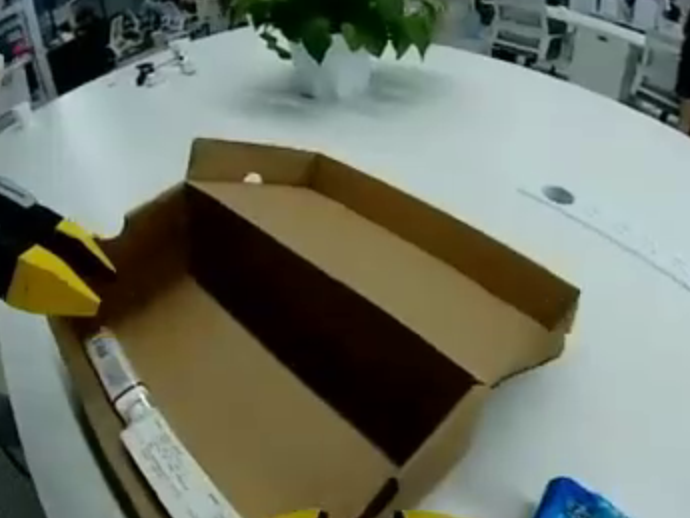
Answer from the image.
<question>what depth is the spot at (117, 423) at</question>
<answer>22.9 cm.</answer>
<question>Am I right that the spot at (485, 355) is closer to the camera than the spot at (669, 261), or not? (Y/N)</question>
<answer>Y.</answer>
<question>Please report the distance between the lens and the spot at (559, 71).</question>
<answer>275.5 cm.</answer>
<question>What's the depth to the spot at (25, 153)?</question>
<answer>82.9 cm.</answer>
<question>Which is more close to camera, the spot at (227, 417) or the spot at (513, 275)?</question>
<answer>The spot at (227, 417).</answer>
